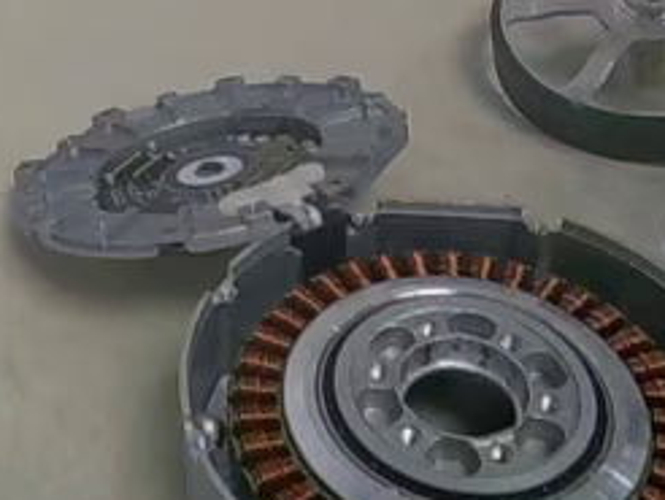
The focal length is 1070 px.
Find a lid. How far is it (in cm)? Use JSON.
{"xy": [241, 160], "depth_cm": 20.2}
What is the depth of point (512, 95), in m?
0.23
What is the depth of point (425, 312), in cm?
15.2
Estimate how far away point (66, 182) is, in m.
0.20
